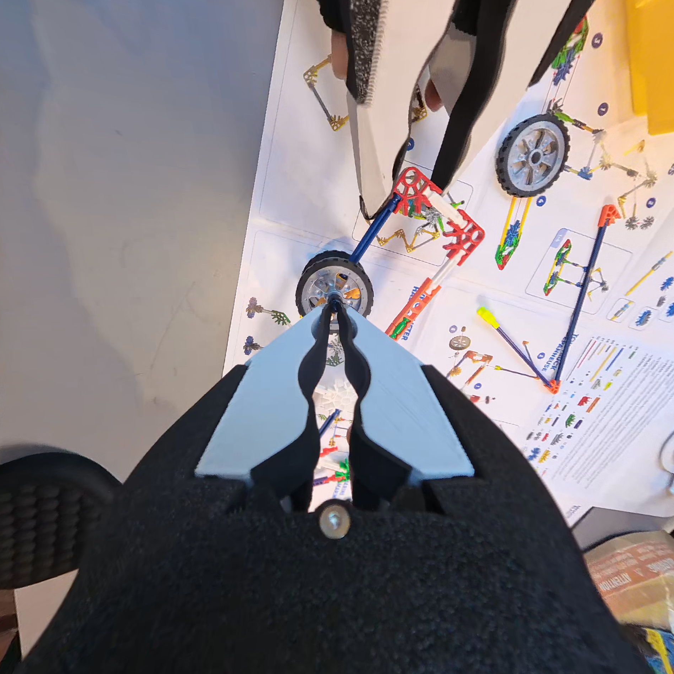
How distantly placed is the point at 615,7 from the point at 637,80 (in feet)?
0.133

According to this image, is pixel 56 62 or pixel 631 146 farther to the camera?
pixel 631 146

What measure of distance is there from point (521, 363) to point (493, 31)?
22.6 centimetres

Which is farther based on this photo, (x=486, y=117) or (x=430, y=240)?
(x=430, y=240)

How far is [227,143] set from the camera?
0.171 meters

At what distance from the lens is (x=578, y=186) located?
196 mm

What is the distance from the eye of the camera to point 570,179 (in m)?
0.194

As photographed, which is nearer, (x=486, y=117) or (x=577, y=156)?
(x=486, y=117)

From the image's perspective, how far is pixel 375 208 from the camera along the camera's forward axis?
15.4 cm

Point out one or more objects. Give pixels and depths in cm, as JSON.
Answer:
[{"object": "red connector", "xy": [414, 187], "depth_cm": 15.1}, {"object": "yellow box", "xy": [653, 62], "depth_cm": 14.5}]

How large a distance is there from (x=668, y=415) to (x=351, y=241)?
1.201 feet

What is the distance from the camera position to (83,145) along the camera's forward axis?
0.165m

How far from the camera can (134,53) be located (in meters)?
0.151

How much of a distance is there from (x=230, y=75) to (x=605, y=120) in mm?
232

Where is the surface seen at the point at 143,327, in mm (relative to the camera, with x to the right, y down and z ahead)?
(-142, -7, 210)

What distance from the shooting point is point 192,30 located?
0.492ft

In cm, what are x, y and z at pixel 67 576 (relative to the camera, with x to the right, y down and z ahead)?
(-28.9, 25.7, 30.8)

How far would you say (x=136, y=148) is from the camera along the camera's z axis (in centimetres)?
16.8
